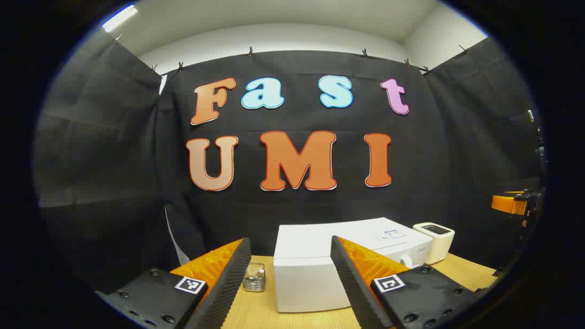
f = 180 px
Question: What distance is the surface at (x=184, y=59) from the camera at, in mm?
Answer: 892 millimeters

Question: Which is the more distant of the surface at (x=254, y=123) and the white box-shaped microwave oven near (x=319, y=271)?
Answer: the surface at (x=254, y=123)

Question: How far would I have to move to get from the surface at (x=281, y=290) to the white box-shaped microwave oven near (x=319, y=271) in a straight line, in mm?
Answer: 93 millimeters

